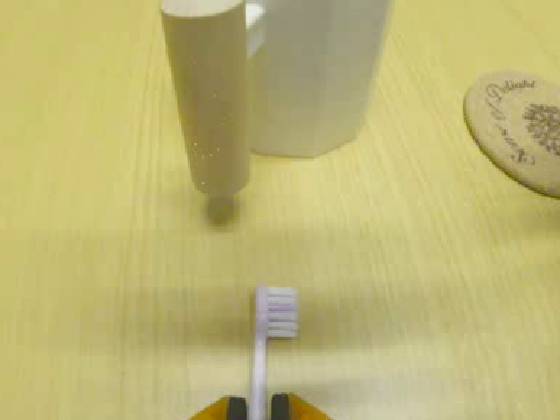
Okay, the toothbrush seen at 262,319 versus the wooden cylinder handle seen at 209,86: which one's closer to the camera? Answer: The wooden cylinder handle.
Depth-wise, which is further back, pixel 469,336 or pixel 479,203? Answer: Pixel 479,203.
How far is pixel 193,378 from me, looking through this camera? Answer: ~15.4 cm.
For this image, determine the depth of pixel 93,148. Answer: ~21.6 cm.
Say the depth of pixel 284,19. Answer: ~14.5 cm.
